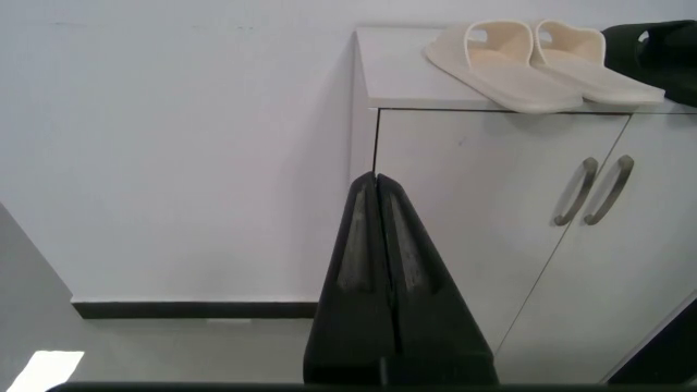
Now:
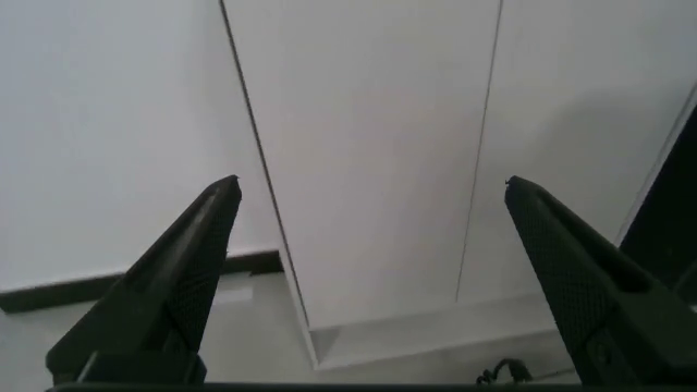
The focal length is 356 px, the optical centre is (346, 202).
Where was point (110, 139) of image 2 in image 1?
[205, 207]
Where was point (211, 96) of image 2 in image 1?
[299, 188]
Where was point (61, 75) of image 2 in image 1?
[181, 159]
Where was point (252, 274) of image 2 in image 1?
[295, 321]
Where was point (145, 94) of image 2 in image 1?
[244, 179]
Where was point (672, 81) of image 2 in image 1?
[684, 277]
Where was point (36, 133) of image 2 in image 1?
[145, 195]
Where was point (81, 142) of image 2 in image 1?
[180, 205]
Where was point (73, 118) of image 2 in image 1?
[179, 188]
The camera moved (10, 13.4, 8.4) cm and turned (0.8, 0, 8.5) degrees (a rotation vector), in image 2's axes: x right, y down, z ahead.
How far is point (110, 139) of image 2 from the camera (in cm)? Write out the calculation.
In image 1: (205, 207)
Lens distortion: small
Without the rotation = (205, 207) rotated by (-0.8, 0, -8.5) degrees = (208, 233)
Disparity in x = 208 - 110 = 98 px
Pixels from centre = 208 - 346 = -138 px
Depth = (focal length × move right - pixels from centre × move ahead) / disparity = (356 × 10 - (-138) × 8.4) / 98 = (3560 - (-1159.2)) / 98 = 4719.2 / 98 = 48.2 cm
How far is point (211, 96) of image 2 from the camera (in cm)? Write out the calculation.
In image 1: (299, 188)
Lens distortion: small
Without the rotation = (299, 188) rotated by (-0.8, 0, -8.5) degrees = (298, 200)
Disparity in y = 200 - 96 = 104 px
Pixels from centre = 200 - 202 = -2 px
Depth = (focal length × move down - pixels from centre × move ahead) / disparity = (356 × 13.4 - (-2) × 8.4) / 104 = (4770.4 - (-16.8)) / 104 = 4787.2 / 104 = 46.0 cm
